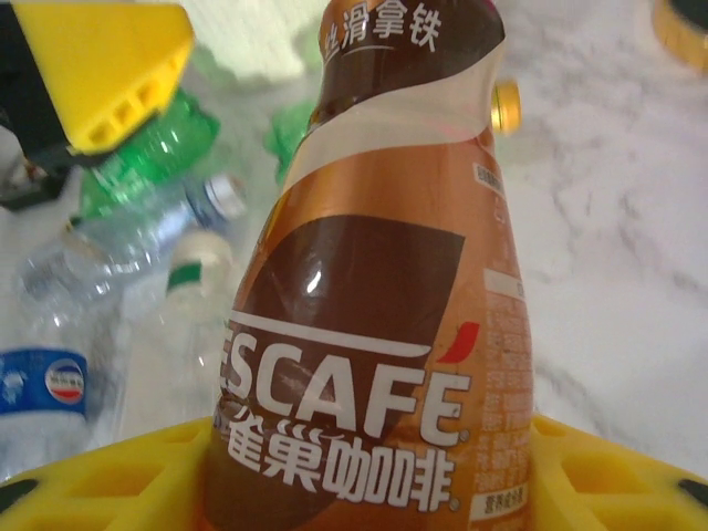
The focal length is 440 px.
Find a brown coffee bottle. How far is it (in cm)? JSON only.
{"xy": [387, 299], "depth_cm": 5.9}
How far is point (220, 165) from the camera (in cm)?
37.6
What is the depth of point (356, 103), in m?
0.070
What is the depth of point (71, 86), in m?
0.155
